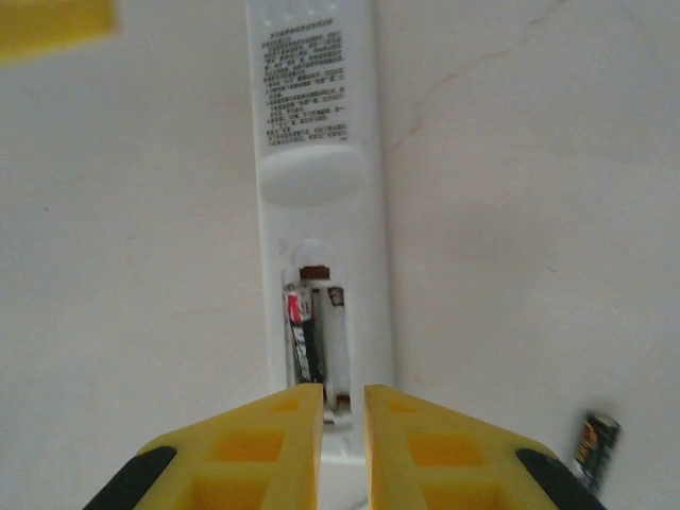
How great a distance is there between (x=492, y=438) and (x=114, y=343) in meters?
0.197

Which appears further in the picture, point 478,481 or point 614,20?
point 614,20

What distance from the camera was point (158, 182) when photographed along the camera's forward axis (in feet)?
0.637

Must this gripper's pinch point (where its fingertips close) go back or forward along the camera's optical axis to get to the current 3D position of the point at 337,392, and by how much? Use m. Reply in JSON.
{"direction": "forward", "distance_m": 0.060}

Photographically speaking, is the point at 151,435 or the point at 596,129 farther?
the point at 151,435

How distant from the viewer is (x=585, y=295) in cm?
14.3

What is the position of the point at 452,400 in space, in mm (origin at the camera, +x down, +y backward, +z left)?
(55, -158, -43)

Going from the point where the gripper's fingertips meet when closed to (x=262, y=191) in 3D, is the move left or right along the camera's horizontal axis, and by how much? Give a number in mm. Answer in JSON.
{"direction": "left", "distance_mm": 30}

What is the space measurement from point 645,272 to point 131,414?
0.229 meters

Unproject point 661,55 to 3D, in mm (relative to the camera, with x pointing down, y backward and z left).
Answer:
(-64, -133, -104)

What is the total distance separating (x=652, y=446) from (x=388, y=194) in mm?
125

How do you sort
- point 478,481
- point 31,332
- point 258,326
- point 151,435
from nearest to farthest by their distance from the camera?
1. point 478,481
2. point 258,326
3. point 151,435
4. point 31,332

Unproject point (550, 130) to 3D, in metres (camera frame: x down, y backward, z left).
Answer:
(-0.043, -0.143, -0.074)

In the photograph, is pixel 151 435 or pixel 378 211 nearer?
pixel 378 211

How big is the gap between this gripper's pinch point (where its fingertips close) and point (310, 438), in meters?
0.026

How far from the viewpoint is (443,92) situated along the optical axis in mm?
154

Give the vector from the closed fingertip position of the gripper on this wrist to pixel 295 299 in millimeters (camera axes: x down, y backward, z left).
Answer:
(-18, -56, 16)

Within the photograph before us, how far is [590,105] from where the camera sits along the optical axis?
139 millimetres

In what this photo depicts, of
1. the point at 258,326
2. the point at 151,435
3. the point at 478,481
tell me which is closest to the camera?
the point at 478,481

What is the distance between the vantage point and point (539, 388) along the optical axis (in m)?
0.148

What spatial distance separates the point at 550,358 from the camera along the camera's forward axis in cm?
14.7

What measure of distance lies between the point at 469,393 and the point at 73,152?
217 millimetres

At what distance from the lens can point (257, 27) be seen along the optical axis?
0.158 metres

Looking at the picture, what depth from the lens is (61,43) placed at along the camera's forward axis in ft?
0.393

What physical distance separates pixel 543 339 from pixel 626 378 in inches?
1.12

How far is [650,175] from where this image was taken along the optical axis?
13.5cm

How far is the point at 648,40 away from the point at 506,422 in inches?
5.41
